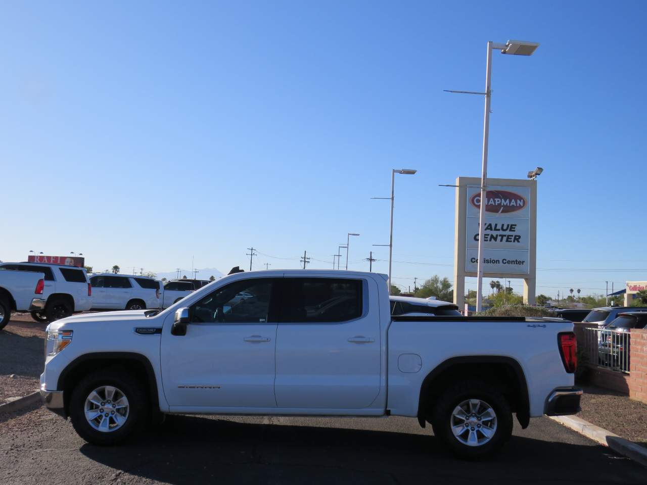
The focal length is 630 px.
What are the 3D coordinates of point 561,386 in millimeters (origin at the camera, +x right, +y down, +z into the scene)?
(2603, 1576, 6840)

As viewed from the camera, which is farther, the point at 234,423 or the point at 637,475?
the point at 234,423

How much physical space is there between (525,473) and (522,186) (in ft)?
105

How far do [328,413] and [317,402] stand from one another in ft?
0.59

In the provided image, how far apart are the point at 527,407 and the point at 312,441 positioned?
2510 millimetres

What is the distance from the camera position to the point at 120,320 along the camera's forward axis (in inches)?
278

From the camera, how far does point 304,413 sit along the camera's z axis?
22.4 ft

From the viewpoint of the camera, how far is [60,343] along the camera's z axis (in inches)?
274

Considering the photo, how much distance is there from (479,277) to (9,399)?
1397cm

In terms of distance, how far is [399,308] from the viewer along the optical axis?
1334cm

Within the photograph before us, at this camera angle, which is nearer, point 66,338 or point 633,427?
point 66,338

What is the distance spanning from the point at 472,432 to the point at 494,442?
0.24 metres

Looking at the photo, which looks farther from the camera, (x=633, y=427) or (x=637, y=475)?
(x=633, y=427)

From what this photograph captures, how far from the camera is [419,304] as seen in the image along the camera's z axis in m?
13.4

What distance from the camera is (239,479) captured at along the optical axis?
5.87 m

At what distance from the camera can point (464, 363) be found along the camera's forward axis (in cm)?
691

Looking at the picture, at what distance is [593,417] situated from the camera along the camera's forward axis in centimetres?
923

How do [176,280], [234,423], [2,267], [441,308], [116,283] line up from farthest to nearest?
[176,280] → [116,283] → [2,267] → [441,308] → [234,423]

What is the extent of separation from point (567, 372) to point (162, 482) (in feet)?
14.4

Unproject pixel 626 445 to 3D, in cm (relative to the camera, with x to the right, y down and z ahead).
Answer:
(355, 238, 734)

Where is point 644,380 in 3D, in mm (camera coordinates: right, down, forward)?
(5445, 2338, 10633)

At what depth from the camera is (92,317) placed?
727 centimetres

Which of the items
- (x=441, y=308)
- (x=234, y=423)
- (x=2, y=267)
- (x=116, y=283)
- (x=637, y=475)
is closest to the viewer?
(x=637, y=475)
